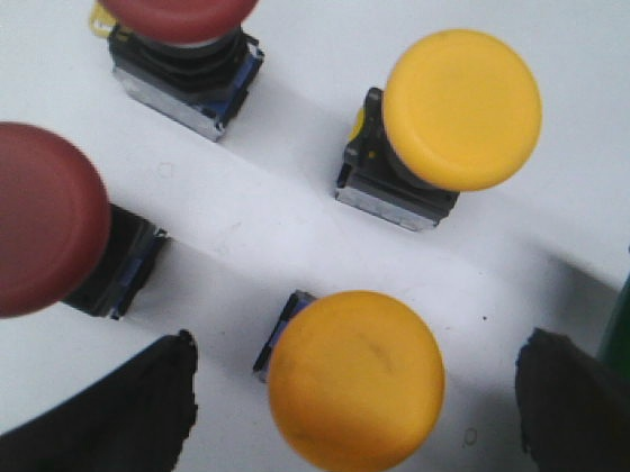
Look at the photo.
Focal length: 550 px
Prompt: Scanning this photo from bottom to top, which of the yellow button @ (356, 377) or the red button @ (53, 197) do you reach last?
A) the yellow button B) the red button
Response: B

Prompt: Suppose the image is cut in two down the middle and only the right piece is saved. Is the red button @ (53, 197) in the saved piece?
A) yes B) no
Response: B

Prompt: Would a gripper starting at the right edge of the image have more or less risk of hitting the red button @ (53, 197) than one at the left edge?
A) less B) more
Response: A

